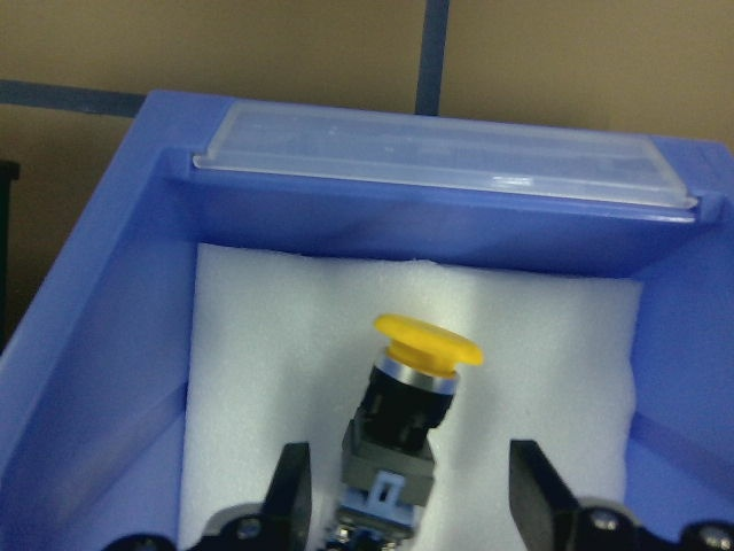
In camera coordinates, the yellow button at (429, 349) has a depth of 0.172 metres.
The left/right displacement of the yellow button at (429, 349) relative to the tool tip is 0.008 metres right.
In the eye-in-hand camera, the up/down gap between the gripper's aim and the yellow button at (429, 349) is 0.032 metres up.
